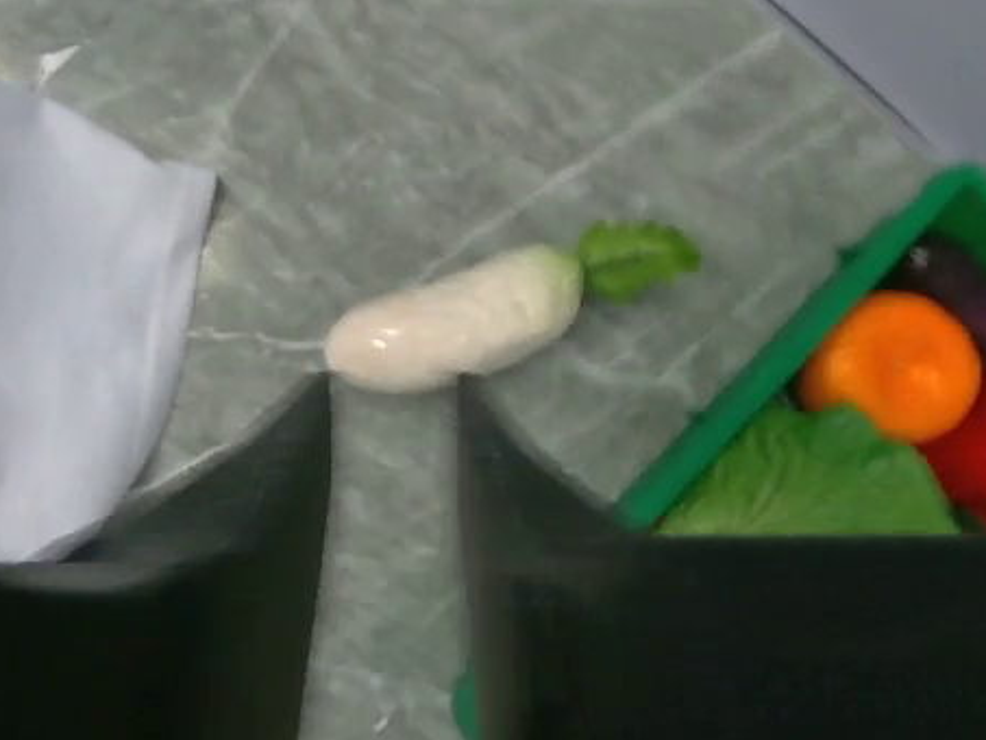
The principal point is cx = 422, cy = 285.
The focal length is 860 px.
x, y, z in inches of the pale leafy vegetable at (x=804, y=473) relative to the camera (x right, y down, z forward)? [6.4, 3.2, 14.3]
Where would the white radish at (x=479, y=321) be in the camera's coordinate system (x right, y down, z forward)? Give x, y, z in inches. [1.0, 0.6, 15.3]
